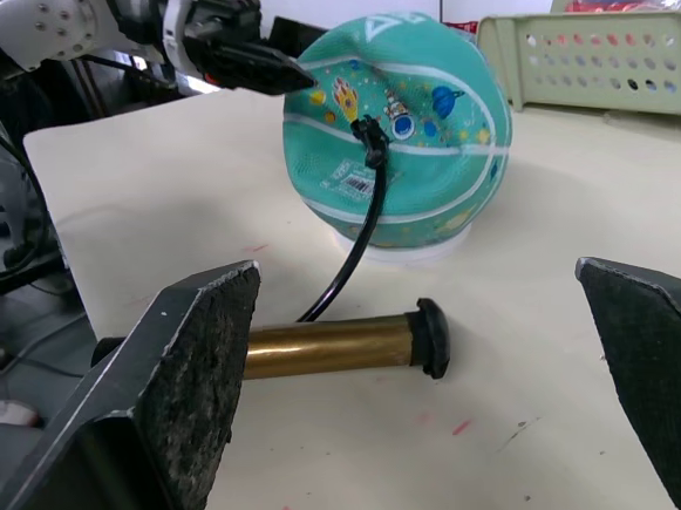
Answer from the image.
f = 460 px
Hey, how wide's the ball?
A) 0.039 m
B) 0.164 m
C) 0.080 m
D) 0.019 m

B

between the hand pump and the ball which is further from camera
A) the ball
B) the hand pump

A

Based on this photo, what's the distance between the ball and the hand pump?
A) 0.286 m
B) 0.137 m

B

